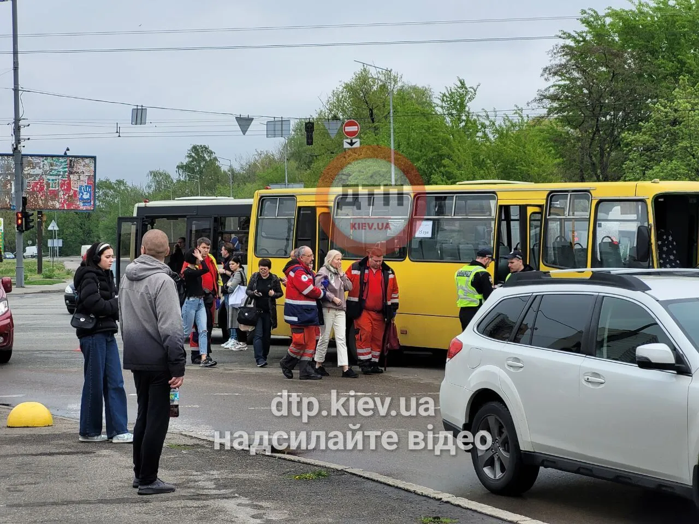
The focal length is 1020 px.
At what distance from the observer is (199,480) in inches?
293

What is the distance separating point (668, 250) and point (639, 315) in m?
7.73

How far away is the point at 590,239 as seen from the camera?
13.9m

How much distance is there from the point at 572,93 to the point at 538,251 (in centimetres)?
3870

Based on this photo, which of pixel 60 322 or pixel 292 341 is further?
pixel 60 322

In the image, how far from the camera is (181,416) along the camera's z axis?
36.1ft

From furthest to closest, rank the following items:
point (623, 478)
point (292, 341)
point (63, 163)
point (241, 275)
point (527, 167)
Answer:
point (63, 163), point (527, 167), point (241, 275), point (292, 341), point (623, 478)

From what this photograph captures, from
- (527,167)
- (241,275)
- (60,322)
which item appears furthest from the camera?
(527,167)

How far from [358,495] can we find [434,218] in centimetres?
936

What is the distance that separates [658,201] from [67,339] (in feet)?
39.9

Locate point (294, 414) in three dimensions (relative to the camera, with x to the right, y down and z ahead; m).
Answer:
(-0.60, 1.66, 11.08)

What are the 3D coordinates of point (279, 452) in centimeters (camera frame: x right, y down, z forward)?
(-62, 168, 895)

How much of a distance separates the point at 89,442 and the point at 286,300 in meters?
5.17

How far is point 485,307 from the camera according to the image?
780 cm

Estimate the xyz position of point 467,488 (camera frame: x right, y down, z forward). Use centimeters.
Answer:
(88, 169, 756)

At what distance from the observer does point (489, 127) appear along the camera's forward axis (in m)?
46.9

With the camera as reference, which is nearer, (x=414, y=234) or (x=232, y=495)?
(x=232, y=495)

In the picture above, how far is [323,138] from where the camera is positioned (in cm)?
6381

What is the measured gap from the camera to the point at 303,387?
13.3m

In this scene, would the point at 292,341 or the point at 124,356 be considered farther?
the point at 292,341

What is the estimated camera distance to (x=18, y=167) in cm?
4578

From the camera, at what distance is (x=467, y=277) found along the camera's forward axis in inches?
546

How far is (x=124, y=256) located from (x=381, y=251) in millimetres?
14090
